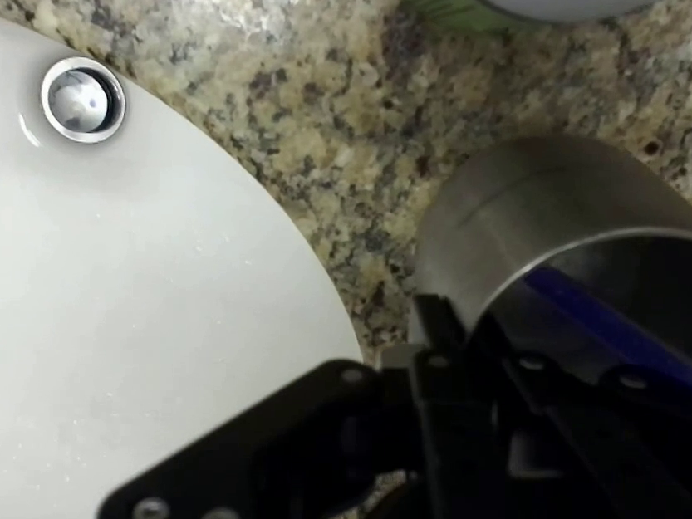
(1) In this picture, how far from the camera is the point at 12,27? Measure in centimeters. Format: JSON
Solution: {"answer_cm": 21.9}
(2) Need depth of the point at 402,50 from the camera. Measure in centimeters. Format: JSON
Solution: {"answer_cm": 22.4}
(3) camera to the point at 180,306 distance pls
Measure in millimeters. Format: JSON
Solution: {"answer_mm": 275}
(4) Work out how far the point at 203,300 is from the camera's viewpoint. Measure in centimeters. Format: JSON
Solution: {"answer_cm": 27.4}
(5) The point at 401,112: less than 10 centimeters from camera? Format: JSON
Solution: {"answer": false}
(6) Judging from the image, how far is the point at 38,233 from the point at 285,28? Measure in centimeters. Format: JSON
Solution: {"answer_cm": 13.7}
